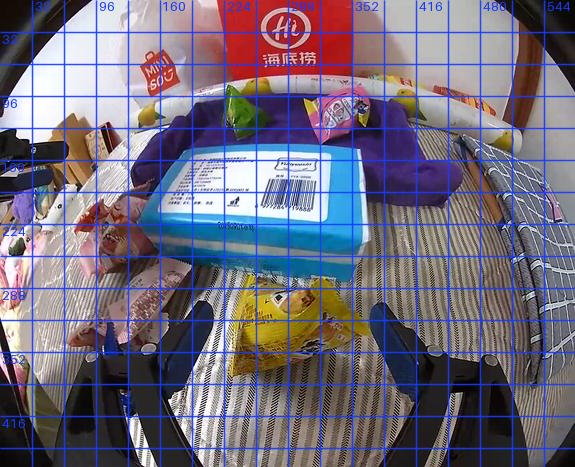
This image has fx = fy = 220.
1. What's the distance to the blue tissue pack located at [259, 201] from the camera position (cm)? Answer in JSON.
{"value_cm": 12.5}
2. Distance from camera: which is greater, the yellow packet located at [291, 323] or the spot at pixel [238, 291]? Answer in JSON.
{"value": "spot at pixel [238, 291]"}
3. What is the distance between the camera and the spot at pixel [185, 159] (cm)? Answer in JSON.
{"value_cm": 16.2}
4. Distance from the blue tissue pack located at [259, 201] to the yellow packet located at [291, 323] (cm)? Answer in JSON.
{"value_cm": 7.1}
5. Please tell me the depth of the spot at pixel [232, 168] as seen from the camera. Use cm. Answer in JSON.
{"value_cm": 14.5}
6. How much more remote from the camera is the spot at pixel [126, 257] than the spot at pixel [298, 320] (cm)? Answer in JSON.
{"value_cm": 6.0}
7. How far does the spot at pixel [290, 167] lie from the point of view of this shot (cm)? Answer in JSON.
{"value_cm": 14.0}
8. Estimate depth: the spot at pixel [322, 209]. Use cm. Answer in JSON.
{"value_cm": 11.9}
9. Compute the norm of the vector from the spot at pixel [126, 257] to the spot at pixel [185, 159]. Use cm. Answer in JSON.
{"value_cm": 9.7}
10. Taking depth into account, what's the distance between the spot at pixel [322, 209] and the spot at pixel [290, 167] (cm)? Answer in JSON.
{"value_cm": 4.1}
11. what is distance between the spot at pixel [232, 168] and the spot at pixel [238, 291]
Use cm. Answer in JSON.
{"value_cm": 8.9}
